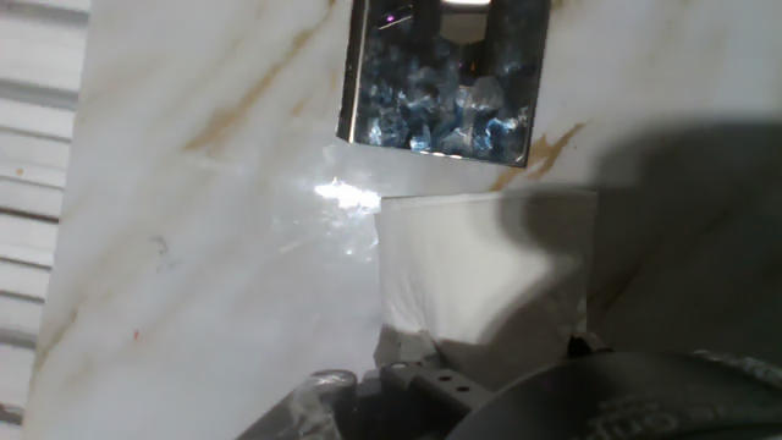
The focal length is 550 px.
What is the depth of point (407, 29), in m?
0.289
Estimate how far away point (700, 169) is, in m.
0.290
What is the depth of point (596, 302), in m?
0.294
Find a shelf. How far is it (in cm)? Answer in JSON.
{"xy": [441, 80], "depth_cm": 28.8}
